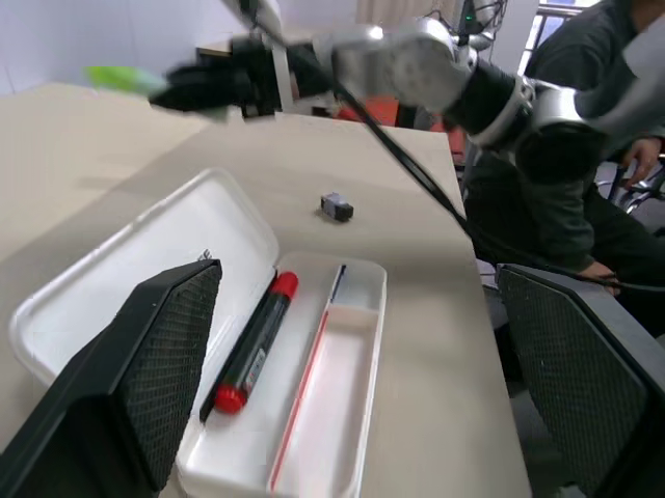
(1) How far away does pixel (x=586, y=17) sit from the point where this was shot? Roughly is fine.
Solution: About 0.81 metres.
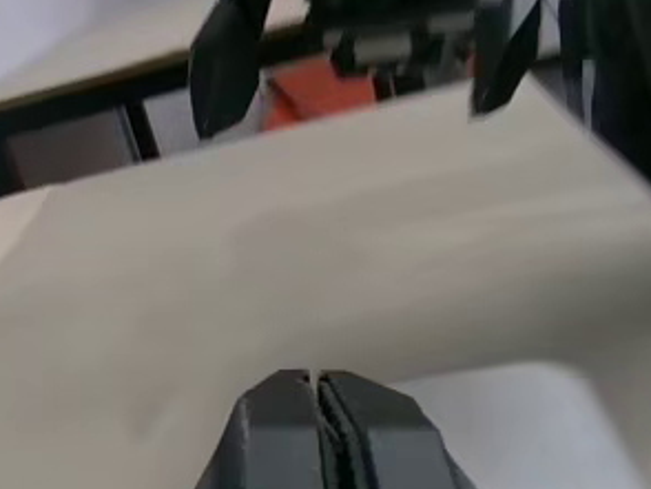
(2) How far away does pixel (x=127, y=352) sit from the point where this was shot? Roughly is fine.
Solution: About 0.42 metres.
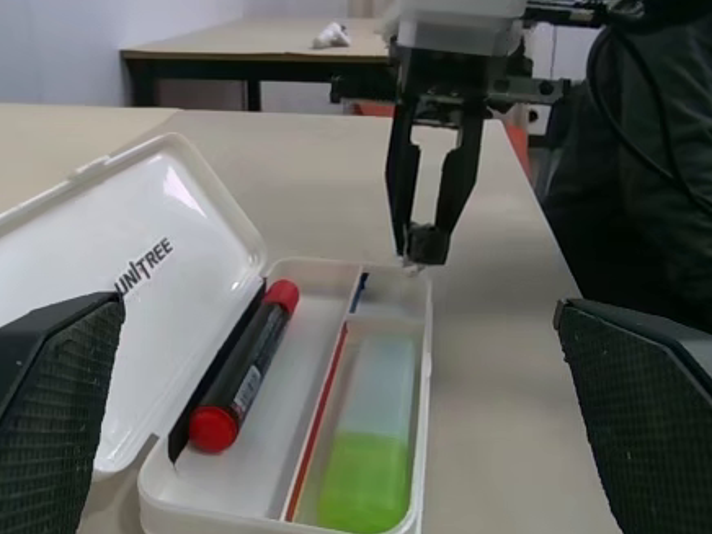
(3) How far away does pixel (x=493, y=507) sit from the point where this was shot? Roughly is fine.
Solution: About 0.22 metres.
